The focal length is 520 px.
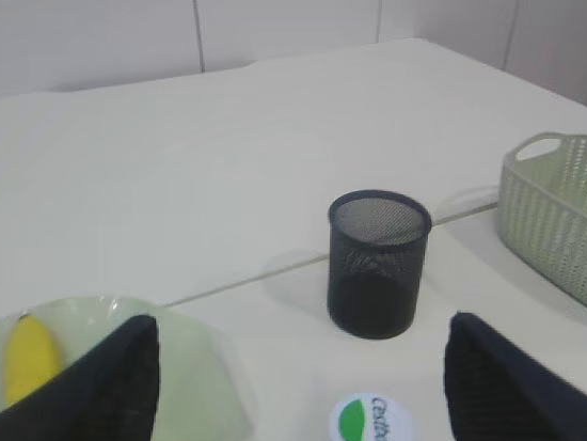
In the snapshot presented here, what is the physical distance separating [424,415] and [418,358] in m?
0.054

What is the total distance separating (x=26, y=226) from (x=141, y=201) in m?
0.123

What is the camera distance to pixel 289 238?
1.849 ft

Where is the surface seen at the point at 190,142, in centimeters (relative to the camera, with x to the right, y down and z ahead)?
(-14.6, -11.1, 74.5)

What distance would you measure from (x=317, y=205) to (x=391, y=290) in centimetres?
21.5

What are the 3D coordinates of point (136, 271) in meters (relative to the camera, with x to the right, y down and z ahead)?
(-0.155, 0.050, 0.518)

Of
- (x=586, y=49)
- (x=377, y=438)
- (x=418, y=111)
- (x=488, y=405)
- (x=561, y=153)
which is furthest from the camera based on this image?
(x=586, y=49)

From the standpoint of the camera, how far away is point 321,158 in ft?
2.325

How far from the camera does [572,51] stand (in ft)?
4.869

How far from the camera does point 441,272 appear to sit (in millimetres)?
522

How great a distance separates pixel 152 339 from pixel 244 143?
0.644 m

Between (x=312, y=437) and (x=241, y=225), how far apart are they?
26.3 centimetres

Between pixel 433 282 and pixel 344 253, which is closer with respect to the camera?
pixel 344 253

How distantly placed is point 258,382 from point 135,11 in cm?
70.0

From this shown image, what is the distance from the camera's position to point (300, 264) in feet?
1.737

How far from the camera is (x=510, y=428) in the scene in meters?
0.089

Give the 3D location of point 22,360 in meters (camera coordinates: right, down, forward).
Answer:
(-0.185, 0.095, 0.363)

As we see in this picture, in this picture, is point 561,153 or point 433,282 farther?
point 561,153

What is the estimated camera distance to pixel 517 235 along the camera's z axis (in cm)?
52.6

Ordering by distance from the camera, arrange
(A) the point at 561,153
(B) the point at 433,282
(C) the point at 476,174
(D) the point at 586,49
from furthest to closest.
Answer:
1. (D) the point at 586,49
2. (C) the point at 476,174
3. (A) the point at 561,153
4. (B) the point at 433,282

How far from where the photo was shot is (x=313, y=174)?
0.674 metres

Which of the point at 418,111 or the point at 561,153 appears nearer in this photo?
the point at 561,153

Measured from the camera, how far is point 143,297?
0.487m
